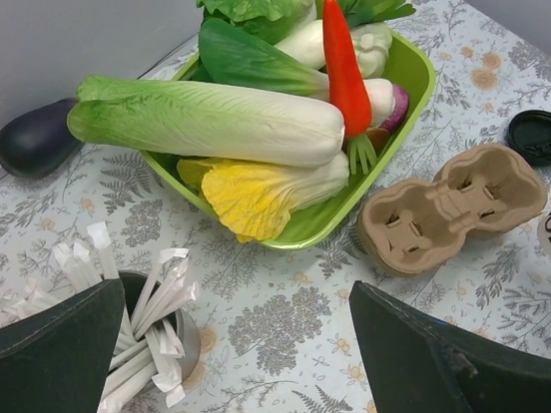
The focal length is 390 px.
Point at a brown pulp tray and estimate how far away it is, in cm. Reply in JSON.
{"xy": [415, 223], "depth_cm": 48.9}
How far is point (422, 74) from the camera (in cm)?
51.1
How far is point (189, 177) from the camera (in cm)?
48.0
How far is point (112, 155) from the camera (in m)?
0.559
